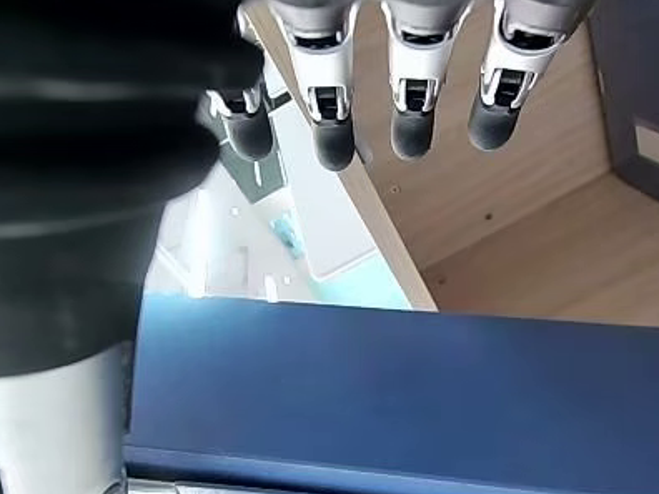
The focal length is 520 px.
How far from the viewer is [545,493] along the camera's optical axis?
10.6 cm

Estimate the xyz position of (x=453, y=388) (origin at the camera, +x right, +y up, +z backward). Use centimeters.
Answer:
(2.9, -3.4, -12.5)

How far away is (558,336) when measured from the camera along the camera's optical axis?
13.5 cm

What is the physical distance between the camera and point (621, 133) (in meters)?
0.654

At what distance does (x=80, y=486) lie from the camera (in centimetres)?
6.8

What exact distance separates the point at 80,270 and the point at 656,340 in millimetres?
128

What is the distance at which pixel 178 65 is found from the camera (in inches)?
2.04

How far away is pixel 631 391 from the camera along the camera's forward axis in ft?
0.394

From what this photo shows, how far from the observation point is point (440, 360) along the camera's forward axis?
0.131m

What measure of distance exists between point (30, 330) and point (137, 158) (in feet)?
0.071

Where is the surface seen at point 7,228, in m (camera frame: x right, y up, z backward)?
(-0.030, 0.002, -0.048)

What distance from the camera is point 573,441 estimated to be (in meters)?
0.113

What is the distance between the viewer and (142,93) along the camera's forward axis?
2.03 inches

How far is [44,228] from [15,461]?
31mm

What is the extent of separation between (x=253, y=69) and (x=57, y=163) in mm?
25

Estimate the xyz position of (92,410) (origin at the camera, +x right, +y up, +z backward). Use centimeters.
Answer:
(-3.0, -2.0, -6.4)

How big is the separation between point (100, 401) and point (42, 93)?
38 millimetres
